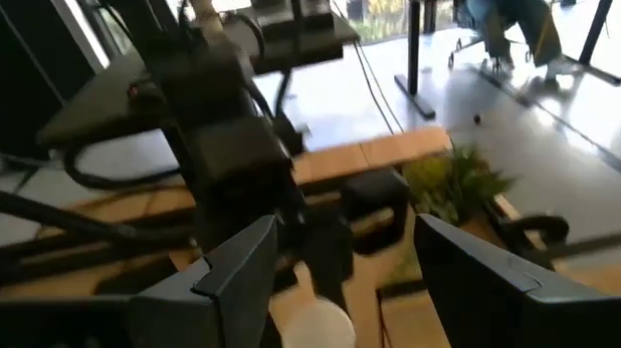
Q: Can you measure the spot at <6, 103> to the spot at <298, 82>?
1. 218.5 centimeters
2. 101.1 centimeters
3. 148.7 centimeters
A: 1
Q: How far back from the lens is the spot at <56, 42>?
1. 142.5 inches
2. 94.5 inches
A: 2
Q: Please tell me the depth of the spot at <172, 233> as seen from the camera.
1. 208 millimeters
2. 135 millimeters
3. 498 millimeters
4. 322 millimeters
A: 3
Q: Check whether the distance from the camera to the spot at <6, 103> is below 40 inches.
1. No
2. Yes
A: 1
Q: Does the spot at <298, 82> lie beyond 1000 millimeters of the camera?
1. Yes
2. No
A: 1
